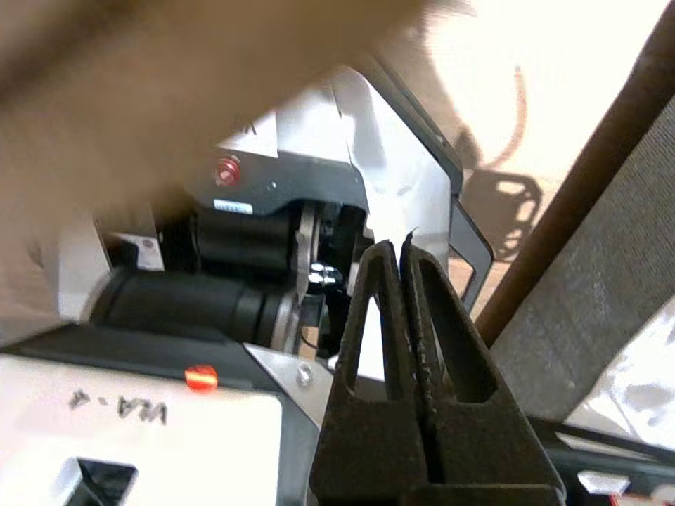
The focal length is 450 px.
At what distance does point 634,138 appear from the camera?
0.64m

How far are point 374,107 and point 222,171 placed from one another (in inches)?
7.04

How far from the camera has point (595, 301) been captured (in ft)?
1.82

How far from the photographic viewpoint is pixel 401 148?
0.44 m

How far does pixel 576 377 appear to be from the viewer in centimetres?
56.2

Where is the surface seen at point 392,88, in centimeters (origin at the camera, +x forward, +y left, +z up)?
(41.6, -5.0, 15.1)

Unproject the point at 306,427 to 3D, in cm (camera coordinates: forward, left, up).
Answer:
(30.6, 2.1, -11.8)

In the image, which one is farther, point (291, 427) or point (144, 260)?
point (144, 260)

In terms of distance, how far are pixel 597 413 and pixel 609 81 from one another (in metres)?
0.43

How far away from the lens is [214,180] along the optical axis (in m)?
0.50

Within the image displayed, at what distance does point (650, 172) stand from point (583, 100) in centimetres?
16.2

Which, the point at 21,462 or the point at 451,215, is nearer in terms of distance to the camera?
the point at 21,462

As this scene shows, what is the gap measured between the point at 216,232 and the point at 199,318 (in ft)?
0.72

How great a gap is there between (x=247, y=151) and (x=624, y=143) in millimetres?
545

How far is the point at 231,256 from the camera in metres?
0.61

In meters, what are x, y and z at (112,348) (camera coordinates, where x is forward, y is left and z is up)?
(0.328, 0.163, -0.069)

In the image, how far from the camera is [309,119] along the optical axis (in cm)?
43.7

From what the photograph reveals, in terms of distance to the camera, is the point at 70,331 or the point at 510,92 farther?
the point at 510,92

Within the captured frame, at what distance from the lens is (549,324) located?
65.7 centimetres

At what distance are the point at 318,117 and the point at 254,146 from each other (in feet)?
0.25

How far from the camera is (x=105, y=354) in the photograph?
12.63 inches
